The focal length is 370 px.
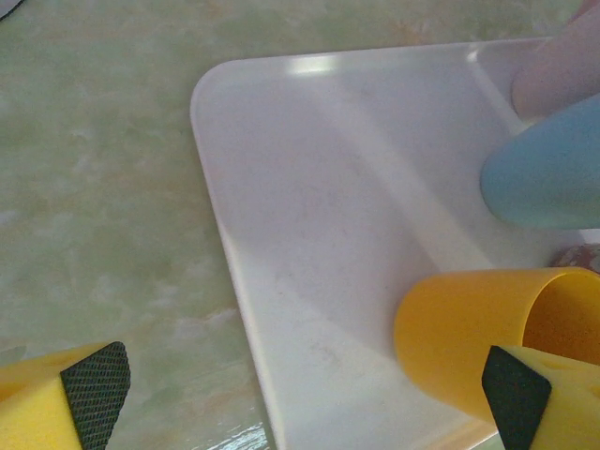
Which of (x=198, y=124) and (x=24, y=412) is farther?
(x=198, y=124)

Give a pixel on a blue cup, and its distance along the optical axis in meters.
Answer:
[548, 169], 0.221 meters

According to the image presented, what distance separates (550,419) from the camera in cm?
7.3

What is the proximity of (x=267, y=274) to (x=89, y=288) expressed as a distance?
93 mm

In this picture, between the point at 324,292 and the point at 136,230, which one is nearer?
the point at 136,230

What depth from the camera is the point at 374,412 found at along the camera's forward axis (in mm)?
226

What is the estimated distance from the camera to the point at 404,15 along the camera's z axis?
28.1cm

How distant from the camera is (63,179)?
0.190m

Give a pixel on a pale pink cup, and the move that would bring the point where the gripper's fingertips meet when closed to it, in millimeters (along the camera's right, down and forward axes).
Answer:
(562, 66), offset (183, -141, 161)

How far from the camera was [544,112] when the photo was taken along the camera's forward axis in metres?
0.282

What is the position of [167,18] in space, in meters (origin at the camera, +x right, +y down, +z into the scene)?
(-0.080, -0.124, 0.219)

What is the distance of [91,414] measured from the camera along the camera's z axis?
8.4 centimetres

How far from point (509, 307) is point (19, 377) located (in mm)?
174

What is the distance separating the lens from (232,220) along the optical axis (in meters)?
0.213

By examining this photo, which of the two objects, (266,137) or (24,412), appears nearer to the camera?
(24,412)

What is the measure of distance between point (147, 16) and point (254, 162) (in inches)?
4.18

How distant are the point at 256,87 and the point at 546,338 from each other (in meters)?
0.226

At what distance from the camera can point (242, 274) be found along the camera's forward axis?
21.0 cm

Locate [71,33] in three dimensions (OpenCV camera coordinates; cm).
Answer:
(-12.5, -10.5, 20.0)

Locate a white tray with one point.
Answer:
(309, 187)
